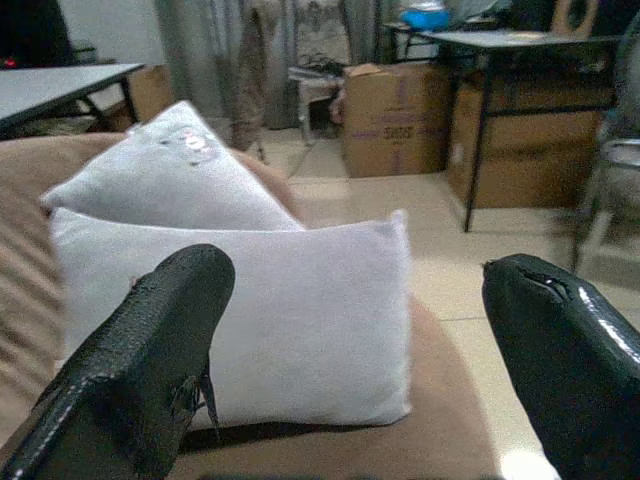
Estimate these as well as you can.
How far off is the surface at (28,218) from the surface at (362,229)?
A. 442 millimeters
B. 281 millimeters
A
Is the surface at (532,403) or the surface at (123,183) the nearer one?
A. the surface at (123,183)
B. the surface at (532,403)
B
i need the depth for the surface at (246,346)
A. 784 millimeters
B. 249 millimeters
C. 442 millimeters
C
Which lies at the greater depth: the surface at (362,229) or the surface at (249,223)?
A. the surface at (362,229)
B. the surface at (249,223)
B
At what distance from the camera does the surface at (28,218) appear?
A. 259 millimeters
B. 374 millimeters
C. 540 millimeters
C
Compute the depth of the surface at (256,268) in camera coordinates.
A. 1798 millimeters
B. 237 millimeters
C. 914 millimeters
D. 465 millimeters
D
